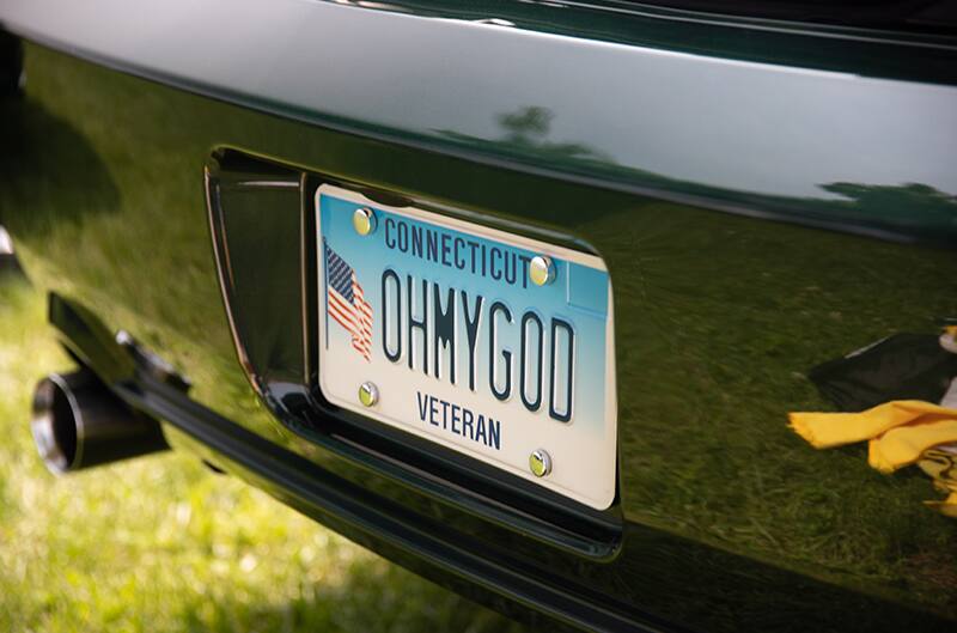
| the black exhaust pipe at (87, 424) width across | 0.08 m |
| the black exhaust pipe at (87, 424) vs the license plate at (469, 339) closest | the license plate |
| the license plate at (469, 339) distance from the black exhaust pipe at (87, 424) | 0.49 m |
